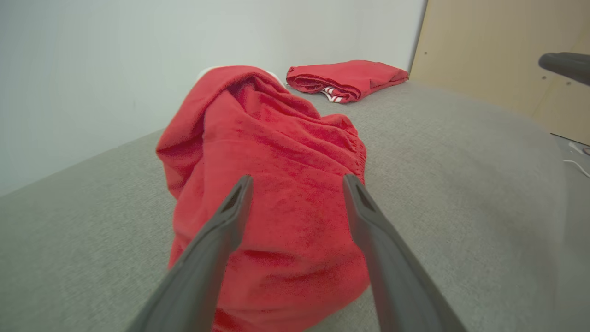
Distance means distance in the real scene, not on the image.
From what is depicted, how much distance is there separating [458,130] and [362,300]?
0.29 metres

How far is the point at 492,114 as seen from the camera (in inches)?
14.23

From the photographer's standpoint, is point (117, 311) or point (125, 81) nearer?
point (117, 311)

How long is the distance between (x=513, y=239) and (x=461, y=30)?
114.5 cm

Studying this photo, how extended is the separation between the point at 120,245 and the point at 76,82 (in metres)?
0.38

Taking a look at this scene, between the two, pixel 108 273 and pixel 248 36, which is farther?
pixel 248 36

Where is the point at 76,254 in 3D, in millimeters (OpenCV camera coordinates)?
(-160, 57, 158)

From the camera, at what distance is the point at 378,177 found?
23.1 centimetres

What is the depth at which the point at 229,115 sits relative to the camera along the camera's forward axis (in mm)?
142

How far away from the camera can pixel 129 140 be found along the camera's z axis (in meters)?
0.46

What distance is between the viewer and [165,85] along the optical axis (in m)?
0.47

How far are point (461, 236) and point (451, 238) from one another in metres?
0.01

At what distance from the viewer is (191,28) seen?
0.45m

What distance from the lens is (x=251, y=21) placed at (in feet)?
1.75

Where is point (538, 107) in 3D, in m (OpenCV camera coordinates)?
(1.010, -0.289, 0.877)

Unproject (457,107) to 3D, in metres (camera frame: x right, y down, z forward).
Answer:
(0.274, -0.117, 0.371)

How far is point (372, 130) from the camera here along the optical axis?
0.974 feet

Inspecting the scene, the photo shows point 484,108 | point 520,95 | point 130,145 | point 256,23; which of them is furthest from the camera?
point 520,95

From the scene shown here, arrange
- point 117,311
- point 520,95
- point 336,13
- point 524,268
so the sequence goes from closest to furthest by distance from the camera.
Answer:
point 117,311, point 524,268, point 336,13, point 520,95

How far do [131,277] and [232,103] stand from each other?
134 mm

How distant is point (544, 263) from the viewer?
174 mm

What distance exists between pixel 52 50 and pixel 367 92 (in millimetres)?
509
